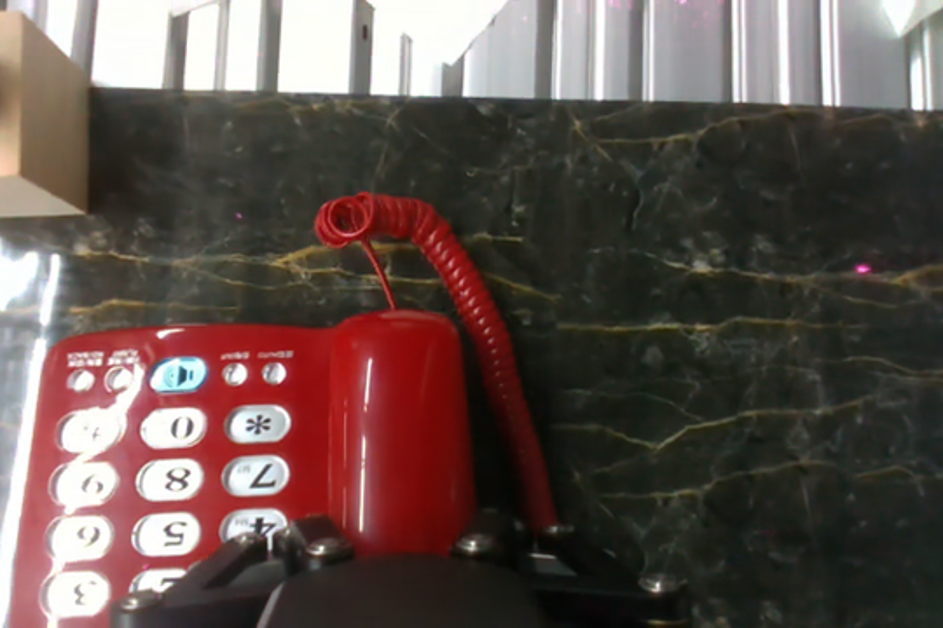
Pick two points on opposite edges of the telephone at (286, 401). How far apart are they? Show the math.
Physical span ~ 18.0 cm
Edges: (30, 461), (510, 350)
Span in pixels = sqrt((510 - 30)**2 + (461 - 350)**2) = 493 px
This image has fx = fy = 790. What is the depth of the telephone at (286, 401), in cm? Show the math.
Depth = focal length * physical span / span in pixels = 790 * 18.0 / 493 = 28.8 cm
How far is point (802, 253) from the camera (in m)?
0.326
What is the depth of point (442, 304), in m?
0.322
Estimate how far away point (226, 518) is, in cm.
27.2
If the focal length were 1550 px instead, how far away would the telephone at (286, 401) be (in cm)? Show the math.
Depth = focal length * physical span / span in pixels = 1550 * 18.0 / 493 = 56.6 cm
